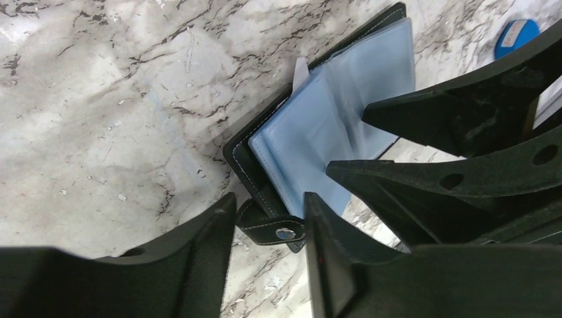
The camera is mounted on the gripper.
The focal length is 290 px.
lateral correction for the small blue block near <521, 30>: 23.9 centimeters right
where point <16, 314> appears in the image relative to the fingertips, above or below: below
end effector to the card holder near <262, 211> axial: 0.9 centimeters
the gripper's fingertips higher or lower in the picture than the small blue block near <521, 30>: lower
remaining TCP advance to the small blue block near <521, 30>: 19.0 centimeters
